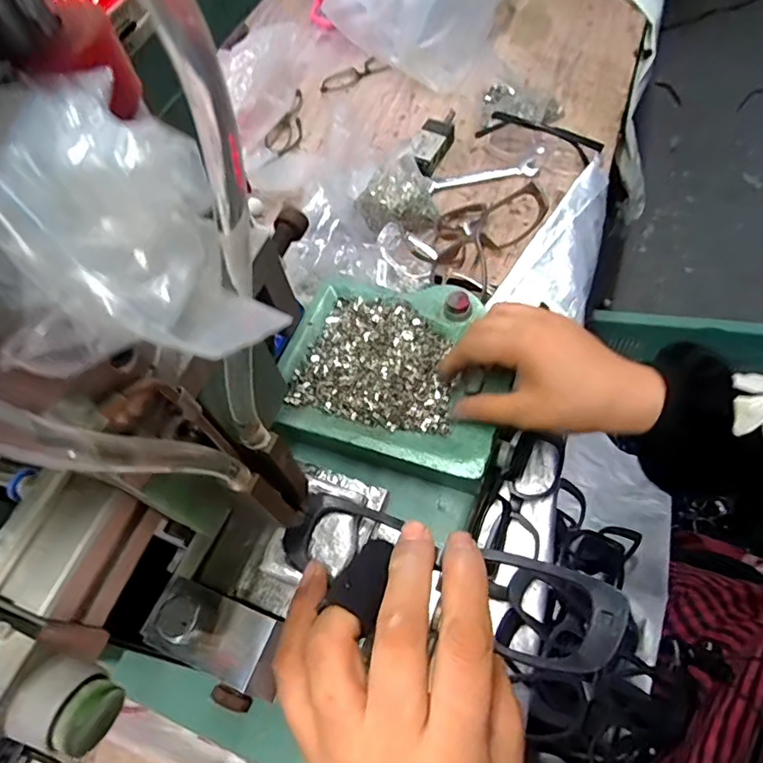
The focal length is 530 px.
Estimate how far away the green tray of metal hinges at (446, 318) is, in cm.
44.4
